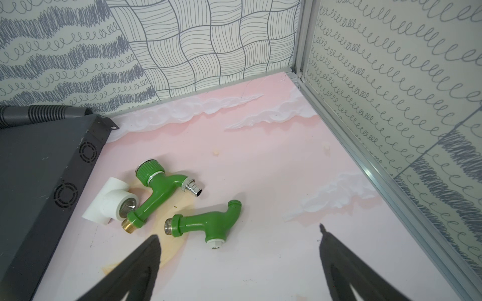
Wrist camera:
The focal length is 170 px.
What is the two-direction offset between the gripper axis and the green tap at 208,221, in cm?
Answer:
4.2 cm to the left / 9.7 cm down
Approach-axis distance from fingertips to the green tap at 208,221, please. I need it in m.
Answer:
roughly 0.100 m
